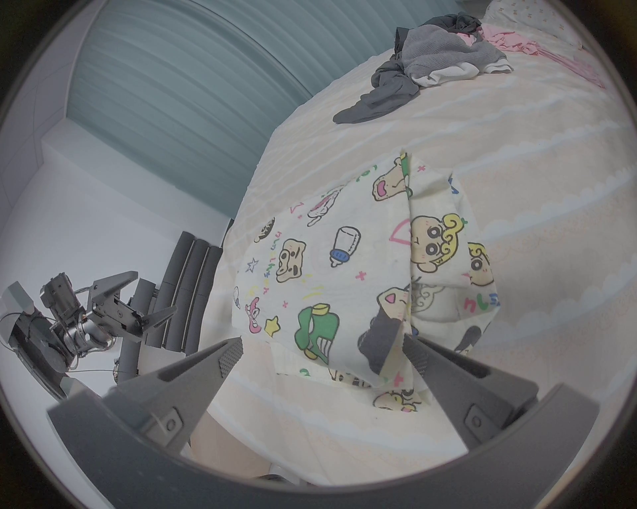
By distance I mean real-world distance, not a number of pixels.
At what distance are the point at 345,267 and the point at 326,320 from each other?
4.2 centimetres

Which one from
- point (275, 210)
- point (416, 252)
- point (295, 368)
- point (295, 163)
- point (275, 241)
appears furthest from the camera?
point (295, 163)

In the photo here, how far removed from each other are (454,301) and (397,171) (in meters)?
0.100

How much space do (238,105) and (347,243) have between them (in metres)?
1.621

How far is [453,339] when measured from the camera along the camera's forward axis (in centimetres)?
8.1

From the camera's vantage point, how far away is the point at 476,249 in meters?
0.100

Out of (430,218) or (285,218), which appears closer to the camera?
(430,218)

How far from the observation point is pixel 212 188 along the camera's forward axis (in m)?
1.699

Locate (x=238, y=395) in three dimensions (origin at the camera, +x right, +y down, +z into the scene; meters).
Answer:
(-0.119, 0.210, 0.198)

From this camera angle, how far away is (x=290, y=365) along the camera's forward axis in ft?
0.489

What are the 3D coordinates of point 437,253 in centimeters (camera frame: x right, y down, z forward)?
(8.1, -0.1, 10.2)

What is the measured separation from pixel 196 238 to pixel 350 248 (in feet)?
6.705

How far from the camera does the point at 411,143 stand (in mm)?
188

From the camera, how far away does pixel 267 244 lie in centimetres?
21.4

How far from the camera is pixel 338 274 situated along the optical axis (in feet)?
0.437

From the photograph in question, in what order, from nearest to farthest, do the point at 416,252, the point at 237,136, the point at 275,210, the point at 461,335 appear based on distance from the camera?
the point at 461,335 → the point at 416,252 → the point at 275,210 → the point at 237,136

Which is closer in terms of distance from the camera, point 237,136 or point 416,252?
point 416,252

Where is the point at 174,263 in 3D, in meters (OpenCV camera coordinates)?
(-1.406, 0.078, 1.370)

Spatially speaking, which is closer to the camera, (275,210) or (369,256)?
(369,256)

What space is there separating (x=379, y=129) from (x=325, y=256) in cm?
26.0

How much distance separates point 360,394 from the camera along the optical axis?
103mm

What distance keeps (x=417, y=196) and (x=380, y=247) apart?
0.049 metres

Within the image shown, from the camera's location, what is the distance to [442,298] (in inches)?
3.59
